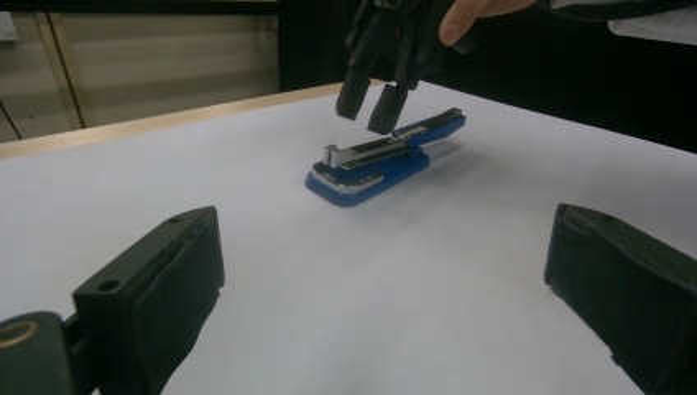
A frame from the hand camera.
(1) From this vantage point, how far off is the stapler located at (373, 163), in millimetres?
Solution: Depth: 327 mm.
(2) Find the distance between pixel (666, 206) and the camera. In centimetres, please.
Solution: Around 35.6 cm.
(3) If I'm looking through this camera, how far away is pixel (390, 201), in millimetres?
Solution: 313 mm, roughly.
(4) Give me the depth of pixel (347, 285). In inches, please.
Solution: It's about 8.8 in away.
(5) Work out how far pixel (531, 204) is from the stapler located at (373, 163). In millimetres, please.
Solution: Straight line: 152 mm.
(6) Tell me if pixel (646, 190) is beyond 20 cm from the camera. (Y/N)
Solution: Y
